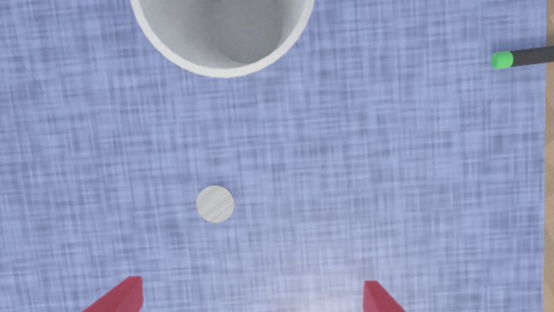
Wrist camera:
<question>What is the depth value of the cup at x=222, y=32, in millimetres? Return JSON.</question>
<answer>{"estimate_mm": 231}</answer>
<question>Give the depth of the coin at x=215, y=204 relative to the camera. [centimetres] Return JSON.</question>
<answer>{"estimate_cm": 24.8}</answer>
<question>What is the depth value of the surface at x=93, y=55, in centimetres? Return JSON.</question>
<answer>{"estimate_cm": 23.9}</answer>
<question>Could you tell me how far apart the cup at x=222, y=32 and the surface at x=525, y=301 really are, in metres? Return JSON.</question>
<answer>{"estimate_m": 0.254}</answer>
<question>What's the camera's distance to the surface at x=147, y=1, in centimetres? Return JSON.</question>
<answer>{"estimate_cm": 15.1}</answer>
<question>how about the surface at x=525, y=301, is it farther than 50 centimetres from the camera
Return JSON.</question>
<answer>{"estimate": false}</answer>
